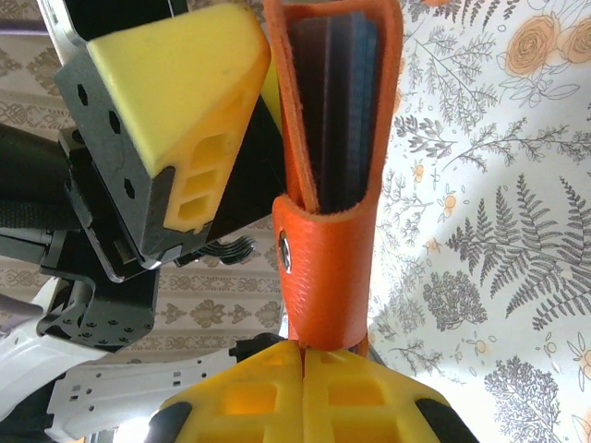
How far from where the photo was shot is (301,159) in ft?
0.230

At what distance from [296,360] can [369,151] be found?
1.83 inches

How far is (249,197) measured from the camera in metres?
0.155

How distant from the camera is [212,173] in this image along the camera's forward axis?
95 mm

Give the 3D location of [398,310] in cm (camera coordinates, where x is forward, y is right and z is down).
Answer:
(38.2, 10.6, 9.5)

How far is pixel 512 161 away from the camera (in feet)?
0.856

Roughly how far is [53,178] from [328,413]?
0.602ft

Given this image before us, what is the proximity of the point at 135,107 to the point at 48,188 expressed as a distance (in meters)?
0.134

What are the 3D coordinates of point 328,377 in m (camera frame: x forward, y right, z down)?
(0.071, 0.006, 0.031)

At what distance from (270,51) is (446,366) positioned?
31.4 centimetres

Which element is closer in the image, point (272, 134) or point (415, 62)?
point (272, 134)

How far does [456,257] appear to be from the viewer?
30.8cm

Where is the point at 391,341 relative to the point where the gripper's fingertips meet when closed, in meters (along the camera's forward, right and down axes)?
(0.296, 0.100, 0.095)

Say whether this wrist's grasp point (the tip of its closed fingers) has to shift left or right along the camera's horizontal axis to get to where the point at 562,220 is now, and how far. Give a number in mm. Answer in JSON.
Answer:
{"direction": "right", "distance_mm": 165}

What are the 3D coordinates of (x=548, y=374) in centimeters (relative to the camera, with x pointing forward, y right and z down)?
(22.5, 15.8, 9.7)

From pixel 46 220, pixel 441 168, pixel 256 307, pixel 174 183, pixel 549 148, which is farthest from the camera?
pixel 256 307

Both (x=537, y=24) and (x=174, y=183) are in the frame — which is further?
(x=537, y=24)

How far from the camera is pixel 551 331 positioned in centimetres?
22.5

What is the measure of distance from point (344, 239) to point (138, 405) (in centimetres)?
39.8

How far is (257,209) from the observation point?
0.509 feet

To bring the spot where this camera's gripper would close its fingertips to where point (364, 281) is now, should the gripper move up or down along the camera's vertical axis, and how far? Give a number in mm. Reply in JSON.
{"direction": "up", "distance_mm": 23}

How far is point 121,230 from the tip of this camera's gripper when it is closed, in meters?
0.084

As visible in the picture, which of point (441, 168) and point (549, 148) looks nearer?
point (549, 148)

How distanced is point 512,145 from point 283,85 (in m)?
0.255

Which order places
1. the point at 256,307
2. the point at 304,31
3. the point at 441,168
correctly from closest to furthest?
the point at 304,31 < the point at 441,168 < the point at 256,307

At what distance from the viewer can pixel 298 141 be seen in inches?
2.72

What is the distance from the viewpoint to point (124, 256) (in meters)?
0.131
